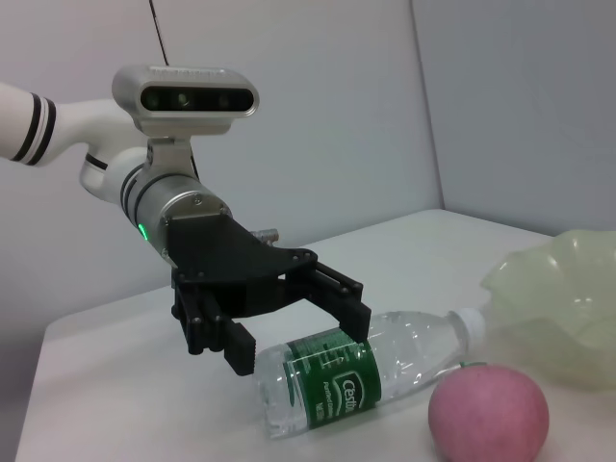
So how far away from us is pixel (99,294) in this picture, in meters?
0.809 meters from the camera.
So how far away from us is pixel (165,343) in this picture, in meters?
0.623 meters from the camera.
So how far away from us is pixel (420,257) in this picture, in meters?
0.724 meters from the camera.
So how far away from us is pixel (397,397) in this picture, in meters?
0.433 meters from the camera.
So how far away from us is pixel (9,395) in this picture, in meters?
0.789 meters from the camera.
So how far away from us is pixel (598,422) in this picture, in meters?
0.362 meters from the camera.
